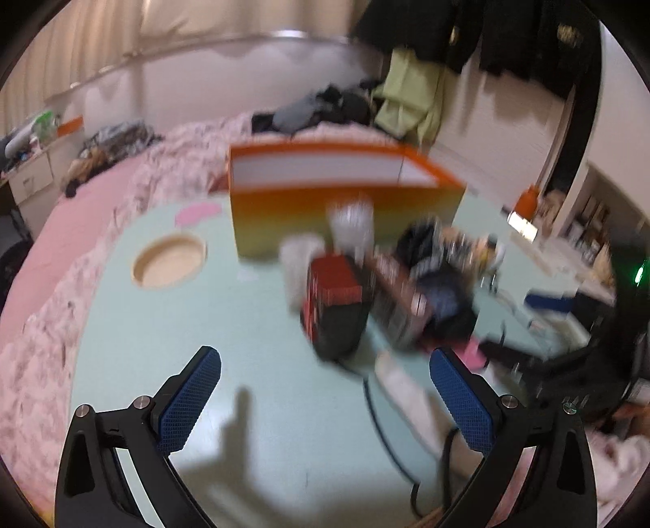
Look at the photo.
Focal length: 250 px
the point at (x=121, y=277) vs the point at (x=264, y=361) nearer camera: the point at (x=264, y=361)
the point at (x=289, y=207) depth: 0.186 m
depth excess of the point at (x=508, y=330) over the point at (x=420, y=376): 0.031 m
